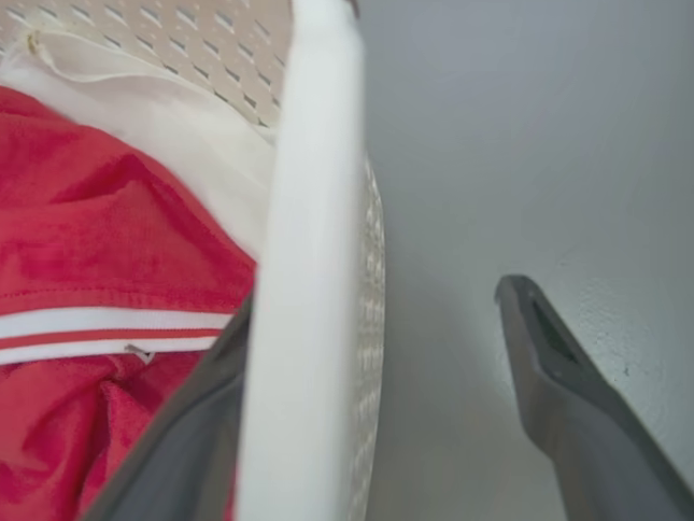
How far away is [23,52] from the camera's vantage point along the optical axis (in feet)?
0.52

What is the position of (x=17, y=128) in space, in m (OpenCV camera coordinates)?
(-0.103, -0.041, 0.167)

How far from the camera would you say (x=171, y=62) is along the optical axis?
0.548 ft

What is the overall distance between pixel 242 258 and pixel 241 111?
5.1 cm

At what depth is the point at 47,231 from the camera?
16.0cm

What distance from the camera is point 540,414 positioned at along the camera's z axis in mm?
83

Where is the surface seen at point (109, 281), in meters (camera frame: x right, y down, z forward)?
(-0.071, 0.006, 0.162)

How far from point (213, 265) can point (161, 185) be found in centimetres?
3.1

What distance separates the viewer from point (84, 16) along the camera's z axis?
0.500 ft

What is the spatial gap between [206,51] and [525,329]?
0.12 metres

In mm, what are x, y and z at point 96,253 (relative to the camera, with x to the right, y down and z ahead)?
(-75, -2, 162)

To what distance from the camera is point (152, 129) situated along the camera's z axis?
0.582 feet

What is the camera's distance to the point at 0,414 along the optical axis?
149 millimetres

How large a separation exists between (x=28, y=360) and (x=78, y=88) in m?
0.08

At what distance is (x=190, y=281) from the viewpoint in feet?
0.56

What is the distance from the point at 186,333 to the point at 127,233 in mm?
37

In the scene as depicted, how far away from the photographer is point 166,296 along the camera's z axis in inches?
6.51
